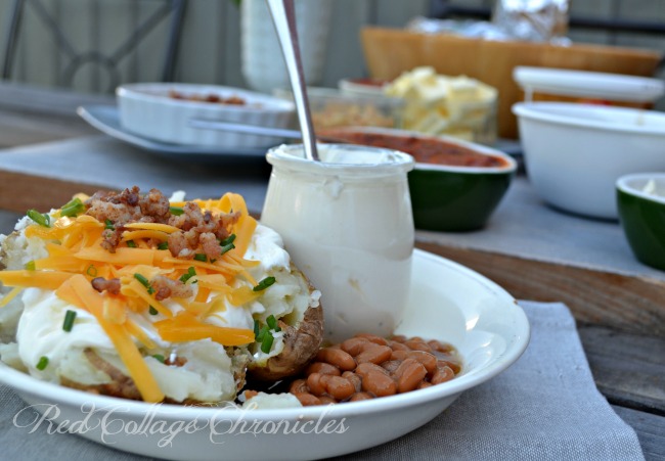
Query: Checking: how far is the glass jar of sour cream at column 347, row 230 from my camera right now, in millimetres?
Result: 601 mm
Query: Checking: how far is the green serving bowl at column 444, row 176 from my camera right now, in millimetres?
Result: 779 mm
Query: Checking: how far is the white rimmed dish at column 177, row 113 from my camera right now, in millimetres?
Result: 894 mm
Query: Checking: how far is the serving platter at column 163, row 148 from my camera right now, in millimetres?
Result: 853 mm
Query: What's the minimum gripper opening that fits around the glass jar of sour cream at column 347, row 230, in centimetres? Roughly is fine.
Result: 7 cm
